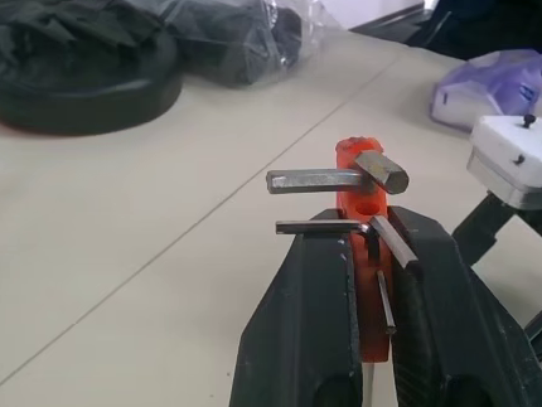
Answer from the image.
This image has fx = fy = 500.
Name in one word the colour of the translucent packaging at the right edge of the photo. Purple
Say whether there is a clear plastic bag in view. Yes, there is.
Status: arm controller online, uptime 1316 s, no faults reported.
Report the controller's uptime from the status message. The controller's uptime is 1316 s.
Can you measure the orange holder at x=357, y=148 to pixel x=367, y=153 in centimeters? 0.5 cm.
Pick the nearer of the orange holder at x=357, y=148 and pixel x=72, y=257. The orange holder at x=357, y=148.
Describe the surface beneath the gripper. A pale, cream-coloured flat surface
